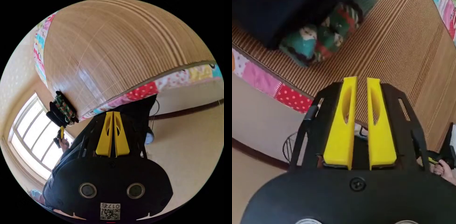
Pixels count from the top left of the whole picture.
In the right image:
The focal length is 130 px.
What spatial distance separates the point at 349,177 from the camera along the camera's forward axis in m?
0.057

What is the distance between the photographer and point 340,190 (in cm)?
5.4

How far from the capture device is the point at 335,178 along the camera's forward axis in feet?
0.189

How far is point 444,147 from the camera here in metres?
1.071
